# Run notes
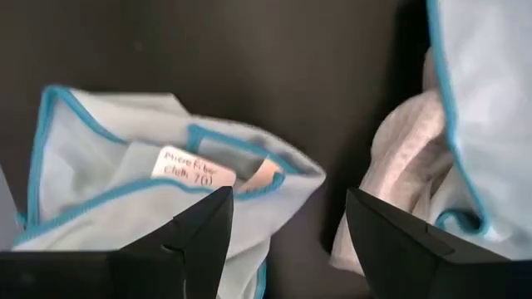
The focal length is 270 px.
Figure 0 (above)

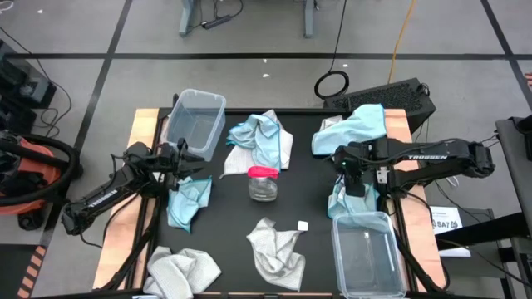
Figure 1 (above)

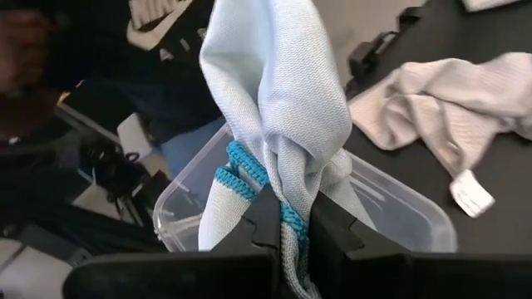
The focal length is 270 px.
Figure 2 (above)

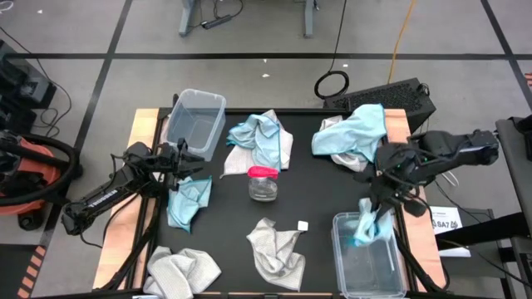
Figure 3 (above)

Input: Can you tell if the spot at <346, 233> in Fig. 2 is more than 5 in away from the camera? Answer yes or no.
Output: No
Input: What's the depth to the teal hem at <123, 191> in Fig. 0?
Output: 6.3 in
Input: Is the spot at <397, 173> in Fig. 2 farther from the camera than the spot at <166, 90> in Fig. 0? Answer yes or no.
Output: Yes
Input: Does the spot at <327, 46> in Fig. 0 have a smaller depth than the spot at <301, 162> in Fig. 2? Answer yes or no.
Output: No
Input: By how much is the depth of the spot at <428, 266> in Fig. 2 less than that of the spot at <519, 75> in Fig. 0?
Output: 4.2 in
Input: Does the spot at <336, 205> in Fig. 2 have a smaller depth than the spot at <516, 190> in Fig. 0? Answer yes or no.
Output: Yes
